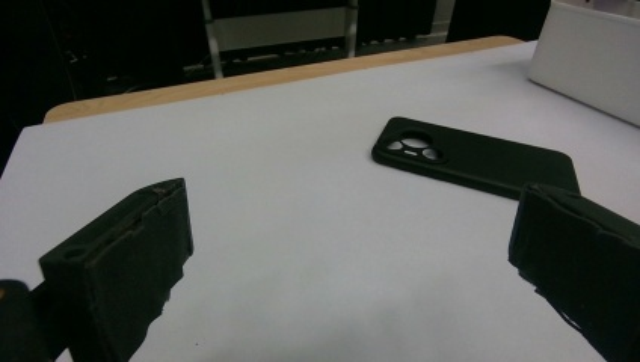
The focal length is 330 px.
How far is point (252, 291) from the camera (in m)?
0.19
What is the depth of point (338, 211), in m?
0.24
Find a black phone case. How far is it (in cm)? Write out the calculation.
Pixel: (474, 160)
Opposite edges: (377, 140), (577, 184)
Apparent size = √((577 - 377)² + (184 - 140)²) = 205 px
Actual size ≈ 16.3 cm
Distance = focal length × actual size / apparent size = 330 × 16.3 / 205 = 26.2 cm
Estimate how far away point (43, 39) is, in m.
1.07
